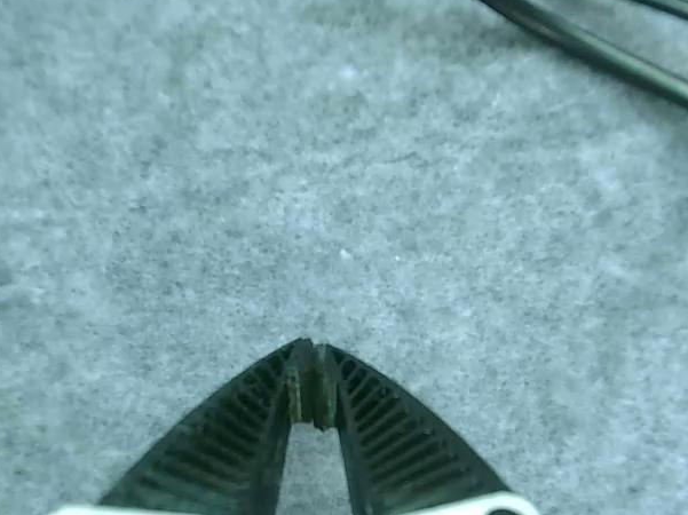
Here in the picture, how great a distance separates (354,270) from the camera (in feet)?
0.411

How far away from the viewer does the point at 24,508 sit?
142 mm

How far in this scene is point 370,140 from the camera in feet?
0.392

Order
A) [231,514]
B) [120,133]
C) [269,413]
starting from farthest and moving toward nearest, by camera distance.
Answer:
[120,133]
[269,413]
[231,514]

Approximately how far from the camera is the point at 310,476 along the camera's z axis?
0.434ft

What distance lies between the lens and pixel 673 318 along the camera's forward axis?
0.123 m

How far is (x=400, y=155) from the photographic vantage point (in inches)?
4.72

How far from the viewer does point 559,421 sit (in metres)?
0.130

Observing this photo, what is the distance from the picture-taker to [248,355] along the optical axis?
13.1 centimetres

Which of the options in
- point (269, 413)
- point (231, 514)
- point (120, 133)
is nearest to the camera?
point (231, 514)

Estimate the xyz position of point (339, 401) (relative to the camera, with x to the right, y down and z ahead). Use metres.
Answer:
(-0.001, 0.030, 0.106)

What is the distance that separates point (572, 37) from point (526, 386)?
8.1 centimetres

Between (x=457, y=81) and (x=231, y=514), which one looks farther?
(x=457, y=81)

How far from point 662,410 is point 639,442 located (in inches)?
0.40

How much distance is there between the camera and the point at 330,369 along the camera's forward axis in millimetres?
114

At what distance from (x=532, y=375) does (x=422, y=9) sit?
0.090m

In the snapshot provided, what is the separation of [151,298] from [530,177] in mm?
95

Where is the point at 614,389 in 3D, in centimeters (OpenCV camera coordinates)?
(6.7, 3.3, 12.7)

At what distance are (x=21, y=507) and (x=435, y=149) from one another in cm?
14.6

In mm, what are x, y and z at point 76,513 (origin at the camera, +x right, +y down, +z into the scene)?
(-38, 36, 74)

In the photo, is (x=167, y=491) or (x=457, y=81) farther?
(x=457, y=81)

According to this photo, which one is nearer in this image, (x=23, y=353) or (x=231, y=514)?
(x=231, y=514)
